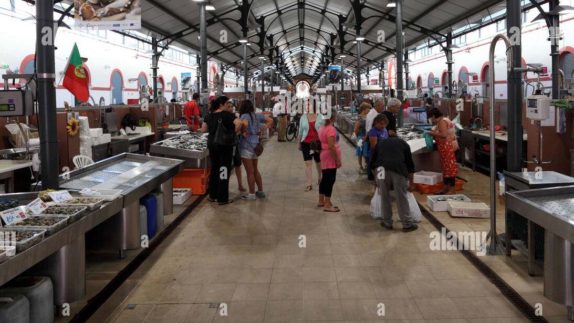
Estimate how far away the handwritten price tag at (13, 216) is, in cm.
272.1
